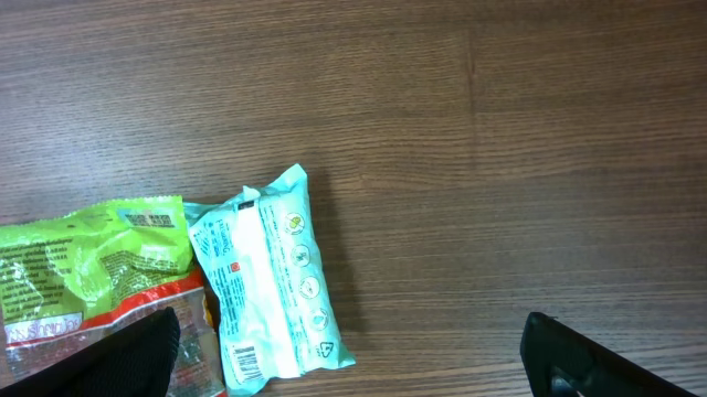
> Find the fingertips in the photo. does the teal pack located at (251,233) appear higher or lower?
higher
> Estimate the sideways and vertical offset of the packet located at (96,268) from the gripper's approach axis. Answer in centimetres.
16.2 centimetres to the left; 6.4 centimetres down
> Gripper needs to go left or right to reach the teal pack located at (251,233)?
left
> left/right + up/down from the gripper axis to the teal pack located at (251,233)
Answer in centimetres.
5.8 centimetres to the left; 3.3 centimetres down
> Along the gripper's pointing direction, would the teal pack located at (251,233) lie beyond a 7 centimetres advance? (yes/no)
yes
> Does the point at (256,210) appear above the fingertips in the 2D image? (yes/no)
yes
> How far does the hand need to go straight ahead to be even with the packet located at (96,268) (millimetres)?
113 millimetres
